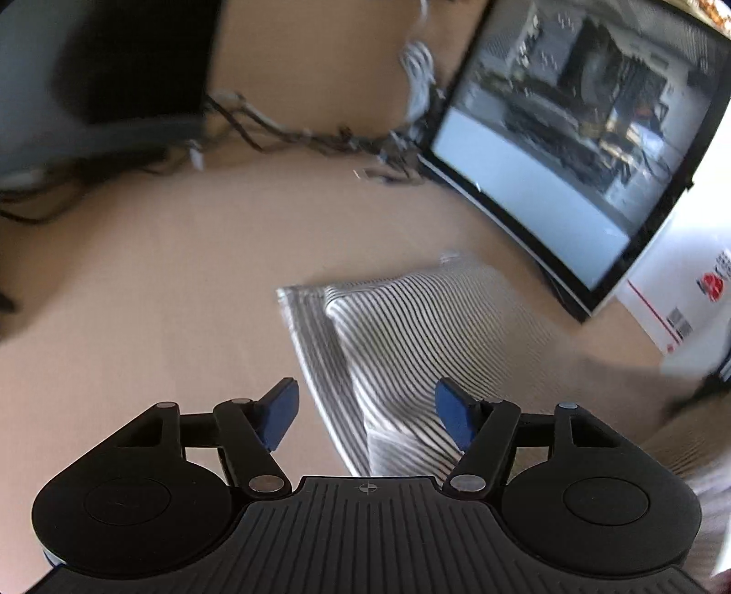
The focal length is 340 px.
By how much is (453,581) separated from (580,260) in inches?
15.47

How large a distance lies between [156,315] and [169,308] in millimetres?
11

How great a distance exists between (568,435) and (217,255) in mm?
258

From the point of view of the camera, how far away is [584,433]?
75 millimetres

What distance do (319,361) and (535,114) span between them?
387mm

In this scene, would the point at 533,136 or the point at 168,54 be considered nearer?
the point at 168,54

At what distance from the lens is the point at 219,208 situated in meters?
0.294

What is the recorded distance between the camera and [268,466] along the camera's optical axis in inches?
2.60

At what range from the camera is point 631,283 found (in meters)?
0.433

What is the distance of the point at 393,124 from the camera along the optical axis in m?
0.508

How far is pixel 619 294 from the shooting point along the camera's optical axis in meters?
0.455

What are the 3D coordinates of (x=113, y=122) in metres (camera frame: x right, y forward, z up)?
(-0.164, 0.150, 0.115)

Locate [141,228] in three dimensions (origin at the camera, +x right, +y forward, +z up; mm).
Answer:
(-197, 243, 64)

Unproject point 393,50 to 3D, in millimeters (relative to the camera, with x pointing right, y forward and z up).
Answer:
(34, 405, 369)

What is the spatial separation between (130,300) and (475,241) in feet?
1.202

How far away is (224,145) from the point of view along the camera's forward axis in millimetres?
378

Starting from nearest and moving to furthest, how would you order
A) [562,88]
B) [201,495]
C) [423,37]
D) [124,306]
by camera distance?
[201,495], [124,306], [562,88], [423,37]

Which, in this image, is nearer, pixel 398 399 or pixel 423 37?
pixel 398 399

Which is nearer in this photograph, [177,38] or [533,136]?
[177,38]

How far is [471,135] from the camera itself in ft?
1.409

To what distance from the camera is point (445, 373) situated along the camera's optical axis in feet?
0.704

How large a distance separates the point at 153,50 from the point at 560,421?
10.57 inches

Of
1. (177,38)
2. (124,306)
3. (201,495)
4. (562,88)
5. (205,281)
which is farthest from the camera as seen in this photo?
(562,88)
